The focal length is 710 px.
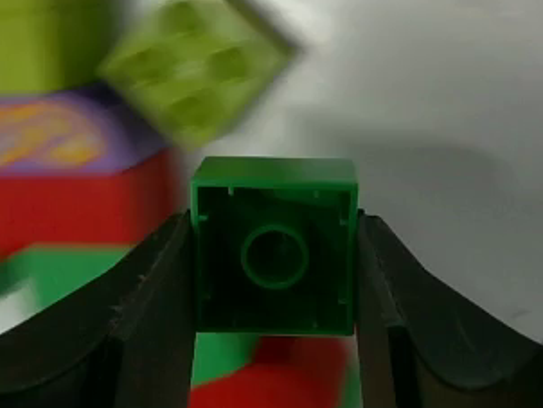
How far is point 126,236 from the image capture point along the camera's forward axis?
174 millimetres

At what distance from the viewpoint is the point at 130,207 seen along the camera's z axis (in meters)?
0.172

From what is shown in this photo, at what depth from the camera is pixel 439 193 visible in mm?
181

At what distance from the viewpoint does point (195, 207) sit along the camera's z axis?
13.7cm

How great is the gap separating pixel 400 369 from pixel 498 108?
4.22 inches

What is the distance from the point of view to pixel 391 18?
0.170 m

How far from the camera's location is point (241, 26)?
165mm

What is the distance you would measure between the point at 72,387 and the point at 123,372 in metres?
0.018

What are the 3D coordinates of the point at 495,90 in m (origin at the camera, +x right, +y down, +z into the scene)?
(0.055, -0.028, 0.170)

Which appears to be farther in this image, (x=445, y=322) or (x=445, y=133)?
(x=445, y=133)

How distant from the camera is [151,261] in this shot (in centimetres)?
12.1

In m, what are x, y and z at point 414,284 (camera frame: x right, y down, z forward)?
(0.021, 0.012, 0.104)

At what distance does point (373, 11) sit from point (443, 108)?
3.0 cm

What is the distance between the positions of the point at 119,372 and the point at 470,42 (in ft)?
0.391

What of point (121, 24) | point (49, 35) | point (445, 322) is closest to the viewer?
point (445, 322)

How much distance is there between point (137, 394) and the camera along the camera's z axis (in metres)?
0.098

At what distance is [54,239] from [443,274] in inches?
3.95

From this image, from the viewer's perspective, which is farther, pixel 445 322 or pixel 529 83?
pixel 529 83

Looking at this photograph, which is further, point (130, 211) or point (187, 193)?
point (187, 193)

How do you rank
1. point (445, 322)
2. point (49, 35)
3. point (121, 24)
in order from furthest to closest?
point (121, 24) > point (49, 35) > point (445, 322)

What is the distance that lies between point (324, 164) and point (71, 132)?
6.3cm

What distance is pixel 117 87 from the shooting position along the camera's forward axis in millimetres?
184

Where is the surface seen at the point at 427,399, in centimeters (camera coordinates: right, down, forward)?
(1.4, 1.8, 6.5)
